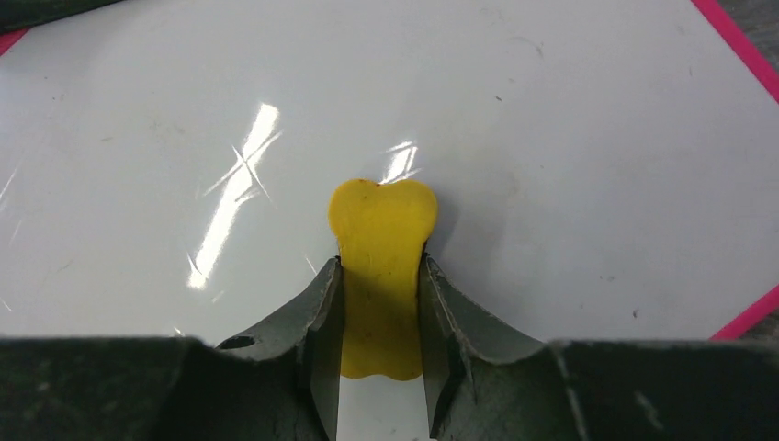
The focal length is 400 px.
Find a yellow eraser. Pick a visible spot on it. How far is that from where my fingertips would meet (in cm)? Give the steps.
Where the fingertips would meet: at (383, 266), depth ≈ 15.0 cm
Yellow eraser: at (379, 215), depth ≈ 13.7 cm
Ahead = object depth − fingertip depth = 13.7 − 15.0 = -1.3 cm
Right of the fingertips ≈ -0.1 cm
Down from the fingertips ≈ -1.9 cm
Distance = √(ahead² + right² + down²) = √((-1.3)² + (-0.1)² + (-1.9)²) = 2.3 cm
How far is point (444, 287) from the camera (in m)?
0.112
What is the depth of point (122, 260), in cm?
16.0
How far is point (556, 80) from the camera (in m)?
0.151
